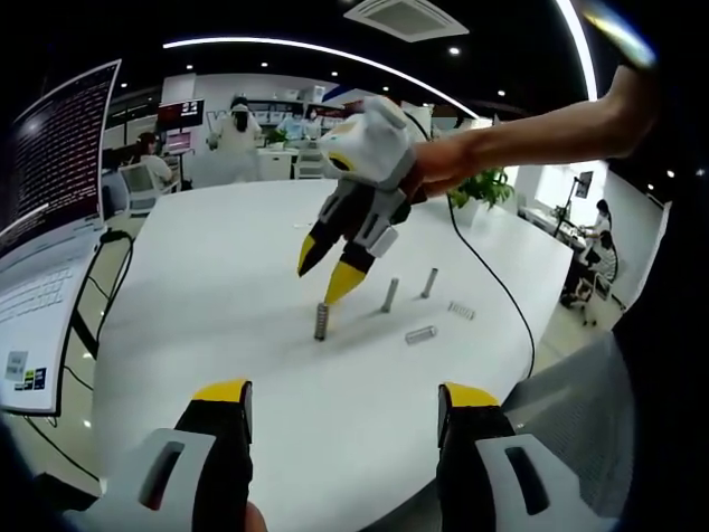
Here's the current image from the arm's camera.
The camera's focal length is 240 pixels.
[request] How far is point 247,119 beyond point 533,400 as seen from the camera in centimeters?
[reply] 170.8 centimeters.
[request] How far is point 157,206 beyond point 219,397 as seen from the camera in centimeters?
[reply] 58.8 centimeters.
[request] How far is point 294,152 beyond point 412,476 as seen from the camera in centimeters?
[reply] 269.8 centimeters.
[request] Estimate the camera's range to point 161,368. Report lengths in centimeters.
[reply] 19.7 centimeters.
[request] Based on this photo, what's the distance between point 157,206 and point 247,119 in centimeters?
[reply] 182.7 centimeters.
